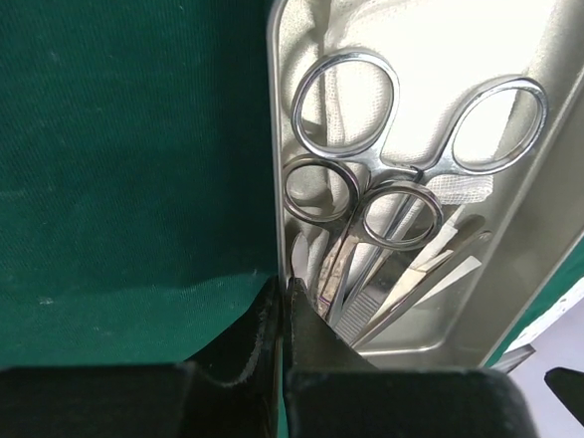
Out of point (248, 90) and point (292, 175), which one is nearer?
point (248, 90)

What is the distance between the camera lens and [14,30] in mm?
73

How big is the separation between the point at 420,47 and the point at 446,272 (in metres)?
0.099

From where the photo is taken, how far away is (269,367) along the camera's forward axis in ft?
0.234

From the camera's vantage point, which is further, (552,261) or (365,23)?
(552,261)

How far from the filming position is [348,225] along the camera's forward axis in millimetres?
136

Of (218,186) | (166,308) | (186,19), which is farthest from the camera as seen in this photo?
(166,308)

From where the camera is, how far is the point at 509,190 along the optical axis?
154mm

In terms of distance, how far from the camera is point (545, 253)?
15.4 cm

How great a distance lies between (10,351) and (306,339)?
0.351ft

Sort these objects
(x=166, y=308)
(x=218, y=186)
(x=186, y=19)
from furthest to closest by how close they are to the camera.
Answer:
(x=166, y=308) > (x=218, y=186) > (x=186, y=19)

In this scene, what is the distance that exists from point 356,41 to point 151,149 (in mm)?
59

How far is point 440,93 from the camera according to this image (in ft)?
0.371

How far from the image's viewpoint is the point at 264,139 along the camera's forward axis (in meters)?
0.112

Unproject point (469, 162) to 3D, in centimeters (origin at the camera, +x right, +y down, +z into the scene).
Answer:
(6.2, -2.0, 13.3)

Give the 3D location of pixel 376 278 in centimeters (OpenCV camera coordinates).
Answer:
(3.4, 2.4, 15.6)

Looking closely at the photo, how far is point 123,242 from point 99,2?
0.066 meters

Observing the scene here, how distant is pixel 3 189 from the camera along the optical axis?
93mm

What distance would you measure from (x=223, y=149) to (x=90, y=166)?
1.32 inches

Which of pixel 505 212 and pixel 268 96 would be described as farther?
pixel 505 212

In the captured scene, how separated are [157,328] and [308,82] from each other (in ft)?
0.362

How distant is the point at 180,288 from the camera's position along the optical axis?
0.467 feet

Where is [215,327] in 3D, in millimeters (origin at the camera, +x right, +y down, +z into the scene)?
(-33, 47, 169)
